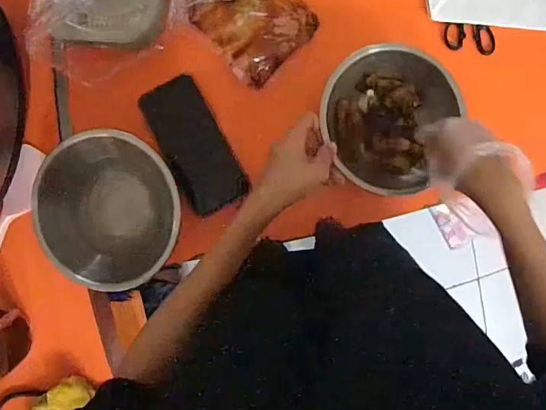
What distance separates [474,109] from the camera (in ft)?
1.921

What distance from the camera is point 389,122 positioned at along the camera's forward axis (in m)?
0.562

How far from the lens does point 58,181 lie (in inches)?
20.80

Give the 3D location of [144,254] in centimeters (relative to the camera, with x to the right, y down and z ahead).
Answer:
(-16.1, 6.6, 57.1)

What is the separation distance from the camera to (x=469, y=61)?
23.02 inches

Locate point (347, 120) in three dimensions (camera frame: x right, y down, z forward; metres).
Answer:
(0.089, -0.100, 0.547)

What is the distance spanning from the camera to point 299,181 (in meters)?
0.449

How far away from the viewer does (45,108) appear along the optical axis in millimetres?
532

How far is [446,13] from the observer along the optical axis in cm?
55.6

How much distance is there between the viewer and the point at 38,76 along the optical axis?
524 mm

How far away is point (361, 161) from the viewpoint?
555 millimetres
